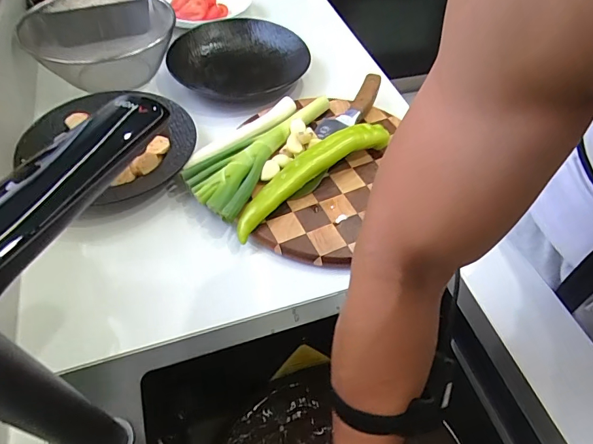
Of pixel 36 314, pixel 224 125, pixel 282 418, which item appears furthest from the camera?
pixel 224 125

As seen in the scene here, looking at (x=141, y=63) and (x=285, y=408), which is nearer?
(x=285, y=408)

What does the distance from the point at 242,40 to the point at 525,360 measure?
2.197 feet

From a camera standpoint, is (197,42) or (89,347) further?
(197,42)

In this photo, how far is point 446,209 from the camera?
0.257 metres

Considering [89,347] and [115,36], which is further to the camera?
[115,36]

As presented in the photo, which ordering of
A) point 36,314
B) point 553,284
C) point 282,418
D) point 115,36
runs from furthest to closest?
point 115,36 > point 282,418 > point 553,284 > point 36,314

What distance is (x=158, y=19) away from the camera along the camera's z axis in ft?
2.512

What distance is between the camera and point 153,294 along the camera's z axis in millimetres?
493

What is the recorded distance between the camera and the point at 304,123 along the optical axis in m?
0.593

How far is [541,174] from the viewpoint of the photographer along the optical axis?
23.7 centimetres

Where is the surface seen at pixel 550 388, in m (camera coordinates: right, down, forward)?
(0.271, 0.178, 0.431)

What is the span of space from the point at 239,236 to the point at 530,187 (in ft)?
1.092

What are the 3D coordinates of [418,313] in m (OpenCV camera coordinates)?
(0.092, 0.068, 0.306)

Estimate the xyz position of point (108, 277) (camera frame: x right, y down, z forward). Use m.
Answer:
(-0.214, 0.063, 0.482)

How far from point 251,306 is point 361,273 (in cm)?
24.3

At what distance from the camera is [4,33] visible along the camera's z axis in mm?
586

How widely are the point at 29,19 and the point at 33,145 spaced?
276 millimetres

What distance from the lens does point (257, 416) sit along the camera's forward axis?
0.549m

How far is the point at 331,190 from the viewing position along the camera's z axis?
1.811 feet

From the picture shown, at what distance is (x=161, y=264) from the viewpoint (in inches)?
19.99

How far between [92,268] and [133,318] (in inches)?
2.85

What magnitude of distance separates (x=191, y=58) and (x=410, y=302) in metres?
0.596
